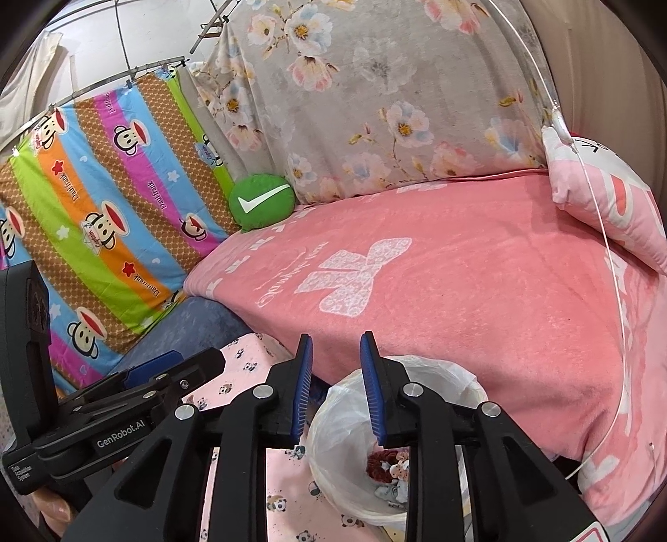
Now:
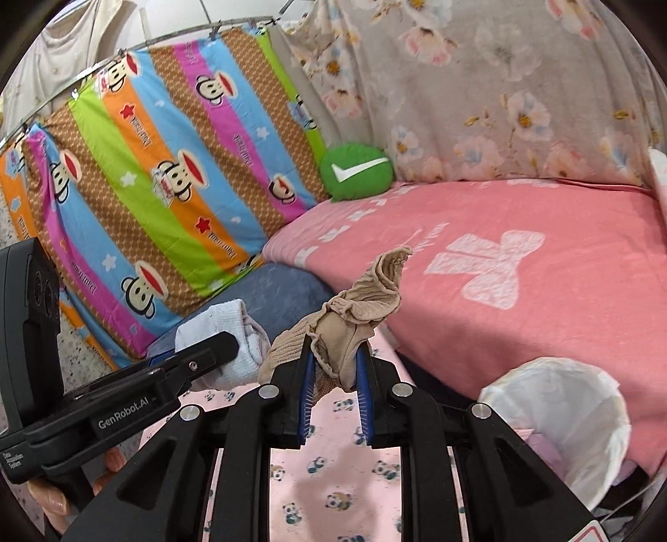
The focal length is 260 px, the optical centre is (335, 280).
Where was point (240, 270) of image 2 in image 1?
[166, 306]
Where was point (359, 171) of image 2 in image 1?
[262, 201]
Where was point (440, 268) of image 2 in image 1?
[307, 286]
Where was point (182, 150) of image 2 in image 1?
[105, 201]
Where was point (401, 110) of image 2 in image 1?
[293, 138]
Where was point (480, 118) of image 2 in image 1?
[362, 135]
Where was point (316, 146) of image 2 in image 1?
[224, 182]
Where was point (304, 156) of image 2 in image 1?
[213, 192]
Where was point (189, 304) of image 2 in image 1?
[126, 342]
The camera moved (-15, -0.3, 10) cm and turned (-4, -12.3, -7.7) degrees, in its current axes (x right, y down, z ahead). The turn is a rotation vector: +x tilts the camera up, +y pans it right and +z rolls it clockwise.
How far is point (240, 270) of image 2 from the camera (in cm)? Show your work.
Same point in image 1: (166, 306)
Lens distortion: too large to triangulate
Estimated depth ≈ 106.7 cm
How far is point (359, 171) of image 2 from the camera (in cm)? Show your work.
Same point in image 1: (262, 201)
Lens distortion: too large to triangulate
Estimated depth ≈ 113.3 cm
